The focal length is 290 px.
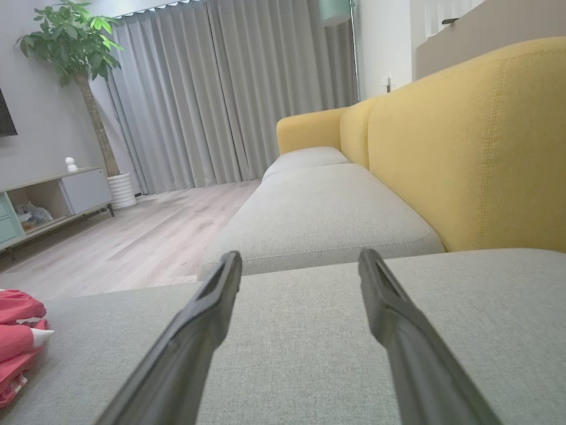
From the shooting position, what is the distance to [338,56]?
3.329 metres

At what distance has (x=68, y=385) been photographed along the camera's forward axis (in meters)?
0.280

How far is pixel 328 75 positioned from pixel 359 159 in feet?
6.818

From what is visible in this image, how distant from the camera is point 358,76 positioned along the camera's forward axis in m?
3.267

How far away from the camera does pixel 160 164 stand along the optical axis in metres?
3.793

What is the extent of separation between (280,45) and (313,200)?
3.070 m

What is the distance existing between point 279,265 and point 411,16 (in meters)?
1.617

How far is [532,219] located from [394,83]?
5.689 ft

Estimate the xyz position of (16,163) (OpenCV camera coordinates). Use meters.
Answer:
(-2.107, -0.385, 2.367)

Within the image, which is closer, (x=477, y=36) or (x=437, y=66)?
(x=477, y=36)

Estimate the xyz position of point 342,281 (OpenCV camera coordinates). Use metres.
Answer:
(0.083, 0.096, 0.395)

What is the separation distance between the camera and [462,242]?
0.578 m

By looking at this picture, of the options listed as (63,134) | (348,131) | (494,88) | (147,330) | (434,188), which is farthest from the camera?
(63,134)

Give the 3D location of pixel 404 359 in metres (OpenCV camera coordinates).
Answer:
(0.029, 0.035, 0.066)

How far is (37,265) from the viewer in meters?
1.888

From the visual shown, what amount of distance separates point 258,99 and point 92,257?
248.6 centimetres

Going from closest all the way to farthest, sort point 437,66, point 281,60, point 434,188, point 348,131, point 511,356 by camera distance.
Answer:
point 511,356, point 434,188, point 437,66, point 348,131, point 281,60

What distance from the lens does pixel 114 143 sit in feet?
11.466

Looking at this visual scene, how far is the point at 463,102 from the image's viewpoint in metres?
0.552

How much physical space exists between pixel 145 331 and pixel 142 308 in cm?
7.2

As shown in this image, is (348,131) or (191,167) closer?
(348,131)

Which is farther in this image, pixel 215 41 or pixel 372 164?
pixel 215 41

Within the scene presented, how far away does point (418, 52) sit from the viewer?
1526 millimetres
